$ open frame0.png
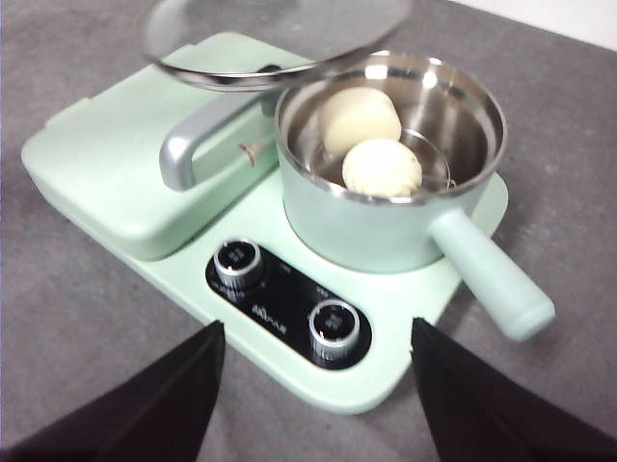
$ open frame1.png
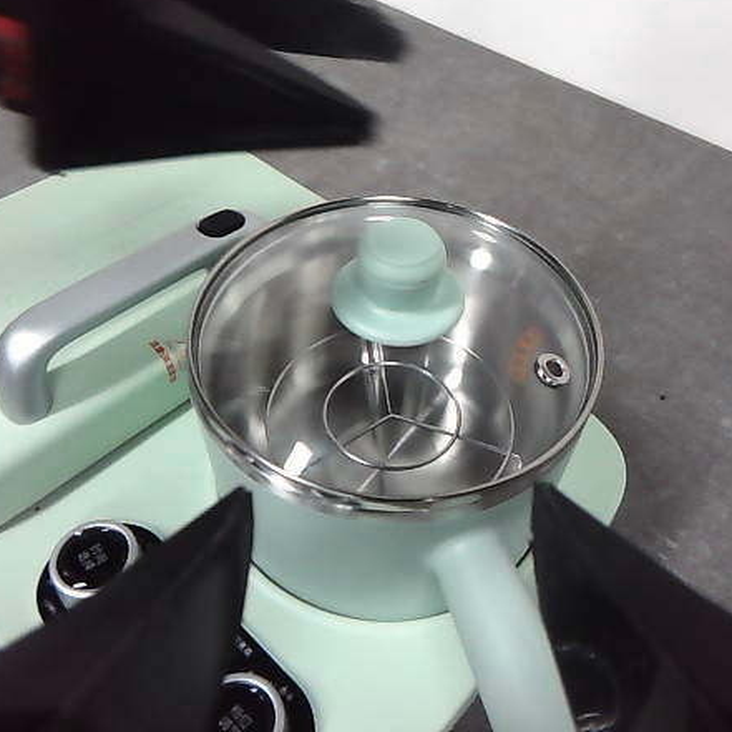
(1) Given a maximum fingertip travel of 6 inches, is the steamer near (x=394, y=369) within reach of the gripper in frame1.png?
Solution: No
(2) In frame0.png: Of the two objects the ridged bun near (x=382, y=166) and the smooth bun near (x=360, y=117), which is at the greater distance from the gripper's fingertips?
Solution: The smooth bun
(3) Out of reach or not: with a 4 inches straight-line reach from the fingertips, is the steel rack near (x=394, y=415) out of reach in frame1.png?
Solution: Yes
